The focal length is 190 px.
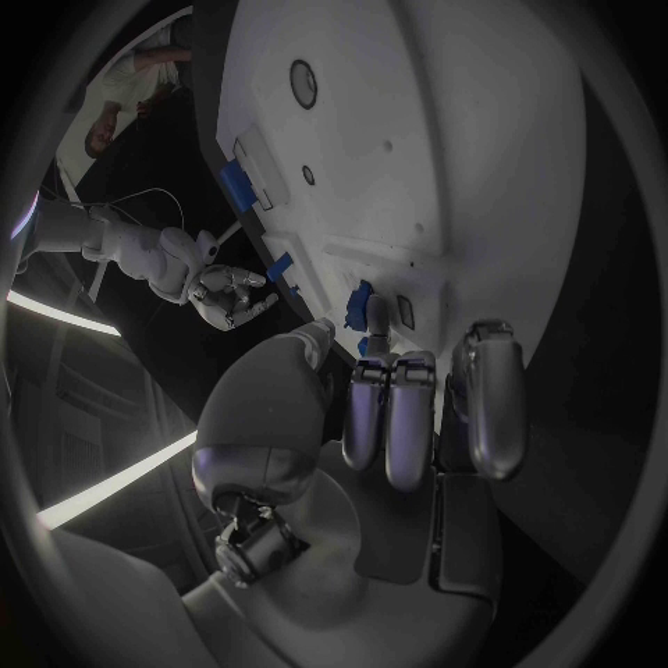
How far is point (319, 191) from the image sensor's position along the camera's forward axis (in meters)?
0.115

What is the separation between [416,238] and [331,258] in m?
0.095

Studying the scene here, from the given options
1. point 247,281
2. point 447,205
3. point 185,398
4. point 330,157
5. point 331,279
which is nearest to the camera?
point 447,205

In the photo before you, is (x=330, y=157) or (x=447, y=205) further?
(x=330, y=157)

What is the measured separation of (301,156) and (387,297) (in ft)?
0.322

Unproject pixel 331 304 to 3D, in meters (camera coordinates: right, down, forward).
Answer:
(-0.008, -0.035, 0.277)

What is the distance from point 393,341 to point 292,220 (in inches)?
6.04

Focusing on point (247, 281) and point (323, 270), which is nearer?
point (323, 270)

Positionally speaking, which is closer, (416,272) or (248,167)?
(416,272)

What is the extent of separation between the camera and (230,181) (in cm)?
19.5

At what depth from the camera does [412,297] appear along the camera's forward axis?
0.356ft

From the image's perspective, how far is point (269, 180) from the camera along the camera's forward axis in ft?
0.497

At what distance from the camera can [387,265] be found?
11.6cm

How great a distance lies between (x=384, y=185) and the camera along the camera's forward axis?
0.075m

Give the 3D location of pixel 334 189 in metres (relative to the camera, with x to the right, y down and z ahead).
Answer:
(-0.001, -0.070, 0.103)

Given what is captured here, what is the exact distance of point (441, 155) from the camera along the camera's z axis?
5.2 cm

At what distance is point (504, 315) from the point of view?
68mm

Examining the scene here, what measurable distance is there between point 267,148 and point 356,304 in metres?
0.144

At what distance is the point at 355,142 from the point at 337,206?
4.3cm

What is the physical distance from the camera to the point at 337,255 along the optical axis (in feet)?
0.504

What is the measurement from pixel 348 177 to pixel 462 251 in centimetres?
6.4

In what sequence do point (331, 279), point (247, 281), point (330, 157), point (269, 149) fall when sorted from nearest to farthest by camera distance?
point (330, 157) → point (269, 149) → point (331, 279) → point (247, 281)

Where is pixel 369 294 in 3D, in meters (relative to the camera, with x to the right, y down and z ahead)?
(0.024, -0.024, 0.141)
